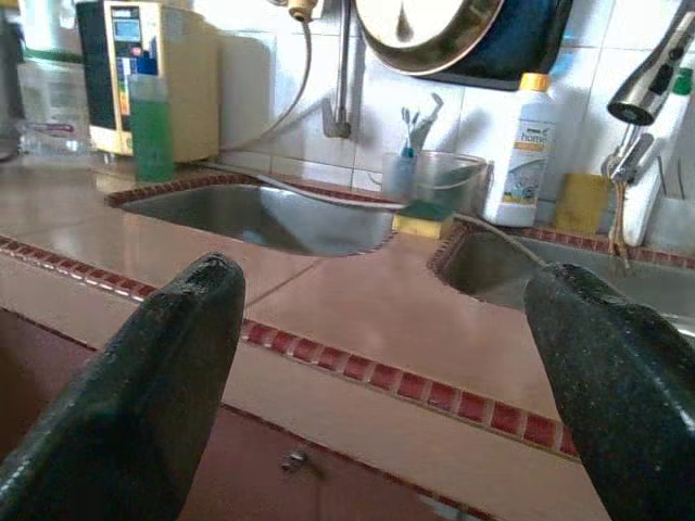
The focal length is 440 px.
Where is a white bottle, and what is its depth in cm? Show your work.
Pixel: (525, 149)
Opposite edges: (505, 225), (542, 74)
Apparent size = √((542 − 505)² + (225 − 74)²) = 155 px
Physical size ≈ 22.2 cm
Depth = focal length × physical size ÷ apparent size = 440 × 22.2 ÷ 155 = 63.0 cm
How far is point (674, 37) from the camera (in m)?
0.448
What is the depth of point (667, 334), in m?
0.069
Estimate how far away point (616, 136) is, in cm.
67.2
